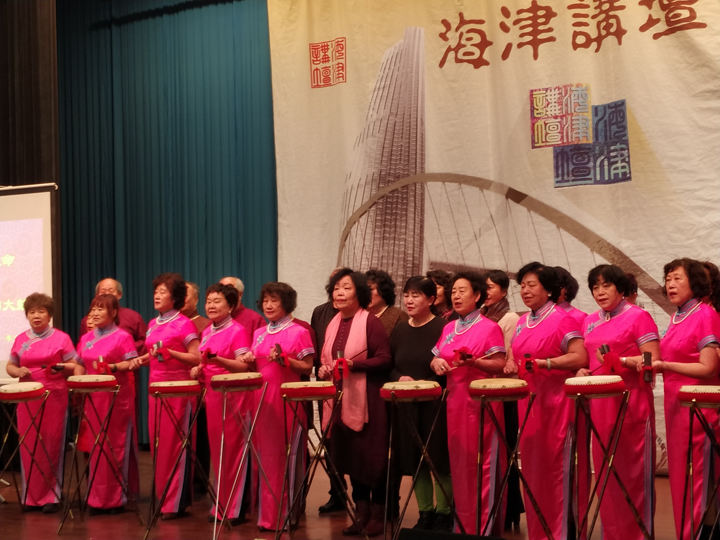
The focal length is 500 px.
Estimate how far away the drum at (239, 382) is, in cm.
307.0
